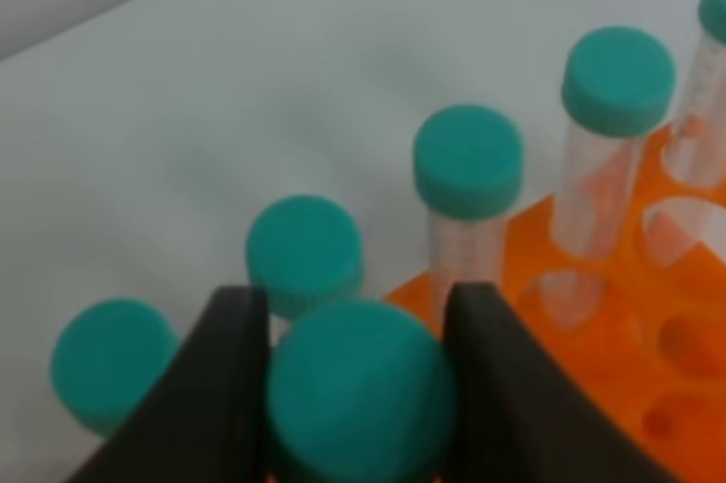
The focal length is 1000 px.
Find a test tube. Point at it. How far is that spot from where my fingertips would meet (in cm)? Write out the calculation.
Where the fingertips would meet: pixel (359, 358), depth ≈ 12.4 cm
Test tube: pixel (359, 394), depth ≈ 10.4 cm
Ahead = object depth - fingertip depth = 10.4 - 12.4 = -2.0 cm
Right of the fingertips ≈ -0.1 cm
Down from the fingertips ≈ -0.1 cm
Distance = √(ahead² + right² + down²) = √((-2.0)² + (-0.1)² + (-0.1)²) = 2.0 cm
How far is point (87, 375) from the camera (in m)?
0.187
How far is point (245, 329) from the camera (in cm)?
10.6
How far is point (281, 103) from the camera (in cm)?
38.2
